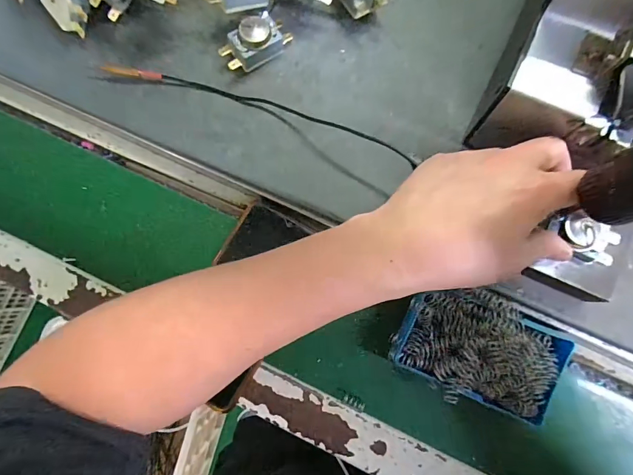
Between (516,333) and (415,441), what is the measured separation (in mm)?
115

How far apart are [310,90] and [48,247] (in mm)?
274

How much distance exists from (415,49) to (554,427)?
0.365 meters

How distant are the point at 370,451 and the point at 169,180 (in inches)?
11.36

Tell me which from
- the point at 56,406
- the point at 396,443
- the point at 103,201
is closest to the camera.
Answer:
the point at 56,406

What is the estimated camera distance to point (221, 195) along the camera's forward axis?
340 millimetres

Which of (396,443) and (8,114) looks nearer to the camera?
(396,443)

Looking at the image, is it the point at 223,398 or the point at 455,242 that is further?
the point at 223,398

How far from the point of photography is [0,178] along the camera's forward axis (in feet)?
1.163

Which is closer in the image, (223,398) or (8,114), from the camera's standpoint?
(223,398)

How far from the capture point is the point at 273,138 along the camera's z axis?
31.8 centimetres

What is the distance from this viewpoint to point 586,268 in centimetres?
26.2

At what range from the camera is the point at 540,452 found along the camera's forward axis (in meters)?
0.369

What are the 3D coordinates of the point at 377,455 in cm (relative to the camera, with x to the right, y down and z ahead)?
(4.8, 17.3, 30.3)

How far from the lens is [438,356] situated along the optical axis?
285 millimetres

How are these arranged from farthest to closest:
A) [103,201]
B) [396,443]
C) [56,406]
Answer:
[103,201]
[396,443]
[56,406]

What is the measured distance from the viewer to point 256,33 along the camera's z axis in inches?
12.05

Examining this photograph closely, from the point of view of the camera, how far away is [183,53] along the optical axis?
33.0 centimetres

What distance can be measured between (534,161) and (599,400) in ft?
0.823

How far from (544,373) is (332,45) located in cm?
30.2

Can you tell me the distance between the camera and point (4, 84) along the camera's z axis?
1.183 ft

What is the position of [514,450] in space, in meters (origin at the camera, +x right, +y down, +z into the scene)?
(0.197, 0.212, 0.382)

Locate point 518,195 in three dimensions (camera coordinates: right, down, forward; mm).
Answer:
(104, -21, 202)
